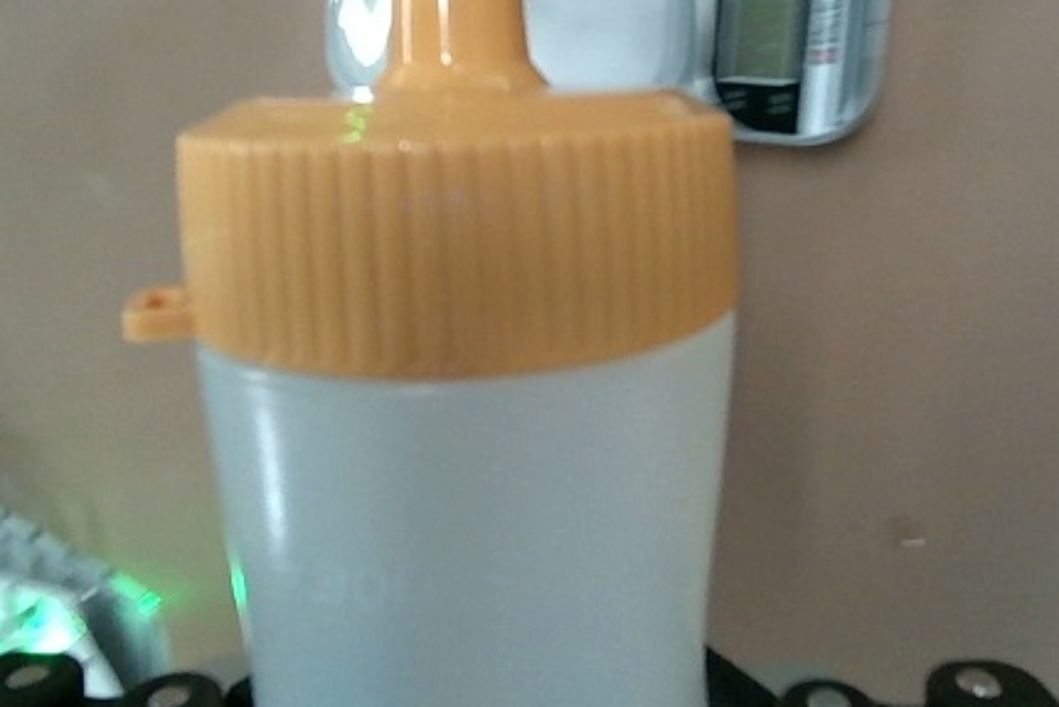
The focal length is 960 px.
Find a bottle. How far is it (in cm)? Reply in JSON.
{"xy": [456, 296], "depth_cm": 7.7}
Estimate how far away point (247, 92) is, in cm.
43.6
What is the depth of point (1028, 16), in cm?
26.3
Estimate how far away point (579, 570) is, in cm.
8.8
